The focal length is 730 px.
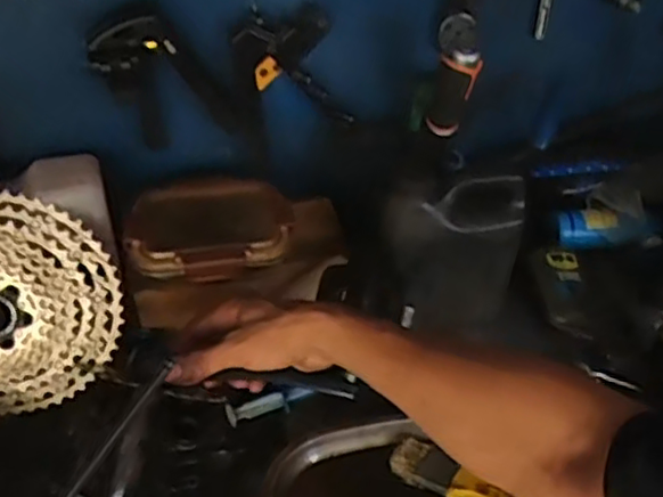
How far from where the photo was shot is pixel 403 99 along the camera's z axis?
2.358 feet

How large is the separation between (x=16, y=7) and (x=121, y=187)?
174 mm

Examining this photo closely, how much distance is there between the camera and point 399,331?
536 mm

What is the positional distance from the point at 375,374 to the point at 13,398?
34.0 cm

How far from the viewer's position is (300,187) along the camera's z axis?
2.443 ft

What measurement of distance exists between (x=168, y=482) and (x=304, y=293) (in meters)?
0.223

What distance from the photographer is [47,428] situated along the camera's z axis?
65.7cm

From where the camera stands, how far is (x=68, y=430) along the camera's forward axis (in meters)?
0.655

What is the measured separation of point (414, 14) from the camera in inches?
26.20

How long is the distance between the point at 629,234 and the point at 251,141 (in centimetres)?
44.8

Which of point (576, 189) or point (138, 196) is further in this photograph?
point (576, 189)

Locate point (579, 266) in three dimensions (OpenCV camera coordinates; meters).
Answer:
(0.276, 0.020, 0.802)

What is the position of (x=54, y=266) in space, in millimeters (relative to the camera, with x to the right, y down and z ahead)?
(-235, 15, 640)

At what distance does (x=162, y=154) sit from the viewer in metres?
0.701

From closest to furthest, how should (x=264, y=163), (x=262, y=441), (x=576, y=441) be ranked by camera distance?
(x=576, y=441) → (x=262, y=441) → (x=264, y=163)

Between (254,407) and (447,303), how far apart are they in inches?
7.91

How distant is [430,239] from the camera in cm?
66.1

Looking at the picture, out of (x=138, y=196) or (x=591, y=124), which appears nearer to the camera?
(x=138, y=196)

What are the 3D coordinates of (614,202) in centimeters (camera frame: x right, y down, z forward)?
(32.4, -5.3, 82.2)

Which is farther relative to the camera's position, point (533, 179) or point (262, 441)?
point (533, 179)

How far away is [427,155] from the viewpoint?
737mm

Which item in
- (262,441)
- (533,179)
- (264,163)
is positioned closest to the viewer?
(262,441)

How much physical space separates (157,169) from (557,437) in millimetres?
449
